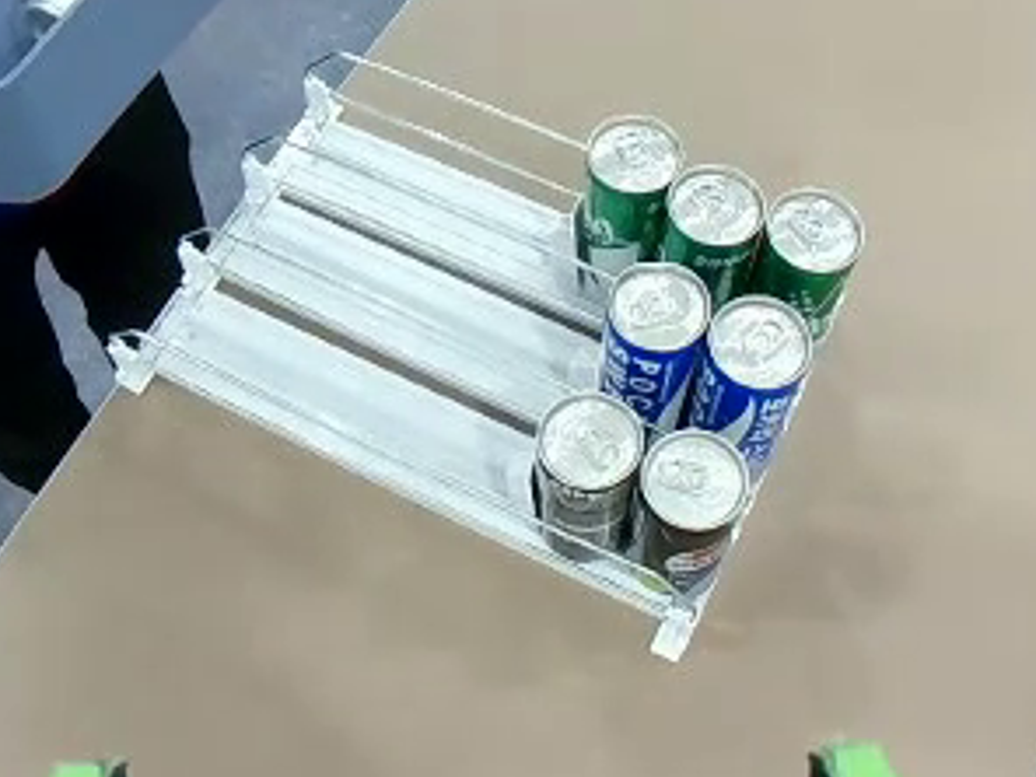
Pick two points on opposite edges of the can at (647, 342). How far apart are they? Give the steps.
Physical size ≈ 4.7 cm
Edges: (607, 332), (699, 357)
Size in the image = sqrt((699 - 607)^2 + (357 - 332)^2) = 95 px
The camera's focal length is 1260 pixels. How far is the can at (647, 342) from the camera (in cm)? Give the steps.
Distance from the camera = focal length * physical size / size in the image = 1260 * 4.7 / 95 = 62.3 cm
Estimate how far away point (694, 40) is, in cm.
86.9
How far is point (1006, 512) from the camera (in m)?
0.708
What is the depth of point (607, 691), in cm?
67.4
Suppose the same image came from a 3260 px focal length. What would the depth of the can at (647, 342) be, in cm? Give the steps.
Distance from the camera = focal length * physical size / size in the image = 3260 * 4.7 / 95 = 161.3 cm
